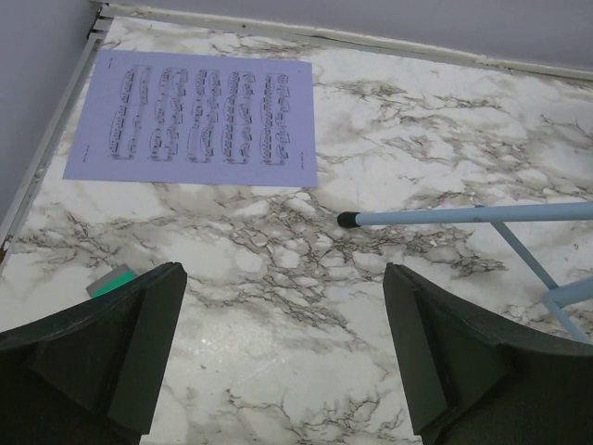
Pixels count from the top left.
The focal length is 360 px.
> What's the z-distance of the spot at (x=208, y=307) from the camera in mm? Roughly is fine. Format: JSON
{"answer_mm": 374}
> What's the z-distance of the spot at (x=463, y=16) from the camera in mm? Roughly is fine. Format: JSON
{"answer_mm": 524}
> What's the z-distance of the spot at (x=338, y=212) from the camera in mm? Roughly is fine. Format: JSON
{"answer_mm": 433}
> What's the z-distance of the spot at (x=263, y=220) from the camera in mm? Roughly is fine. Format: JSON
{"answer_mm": 419}
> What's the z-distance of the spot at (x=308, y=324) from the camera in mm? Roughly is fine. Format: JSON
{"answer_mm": 377}
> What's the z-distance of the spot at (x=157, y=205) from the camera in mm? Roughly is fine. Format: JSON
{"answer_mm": 414}
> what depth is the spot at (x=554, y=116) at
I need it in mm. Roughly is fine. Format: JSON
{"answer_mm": 533}
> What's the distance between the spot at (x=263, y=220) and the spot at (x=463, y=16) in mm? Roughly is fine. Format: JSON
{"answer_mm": 424}
